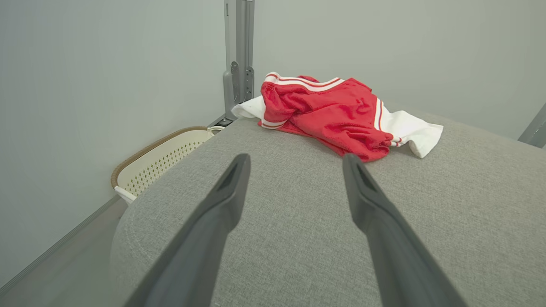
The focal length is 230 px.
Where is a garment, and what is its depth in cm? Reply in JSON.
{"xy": [332, 111], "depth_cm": 32.3}
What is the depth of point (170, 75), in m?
0.609
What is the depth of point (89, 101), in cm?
43.5
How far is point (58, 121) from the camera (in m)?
0.391
